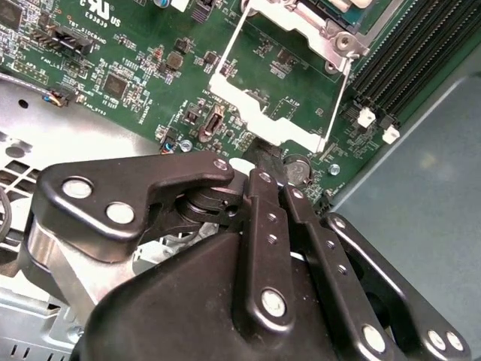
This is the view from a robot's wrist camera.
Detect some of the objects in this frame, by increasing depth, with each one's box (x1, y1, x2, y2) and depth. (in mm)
1. black memory slot: [352, 0, 437, 93], 153 mm
2. metal cpu bracket: [209, 0, 368, 153], 157 mm
3. black memory slot: [373, 2, 473, 108], 160 mm
4. black memory slot: [363, 4, 452, 108], 160 mm
5. green circuit board: [0, 0, 477, 202], 166 mm
6. black memory slot: [389, 8, 481, 114], 178 mm

